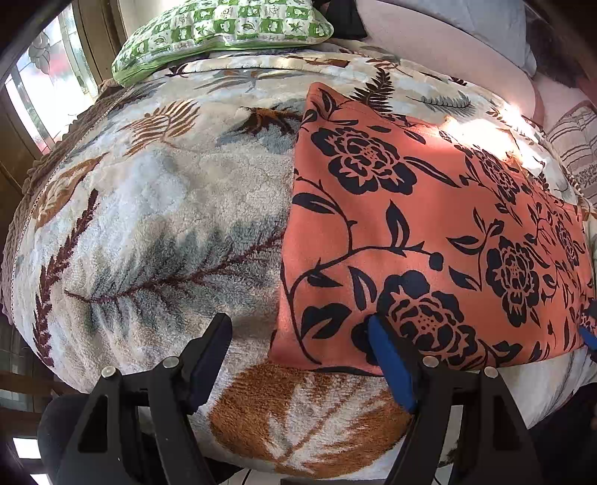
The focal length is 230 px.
(1) How much distance separates the camera from point <400, 388> (centimetres)? Just the number.
Solution: 6.8
(2) How much distance separates the camera from point <453, 151> (centimetres)? Just the number.
Solution: 16.7
(3) How much distance separates the camera from point <468, 167> (centimetres)? Just the number.
Solution: 15.8
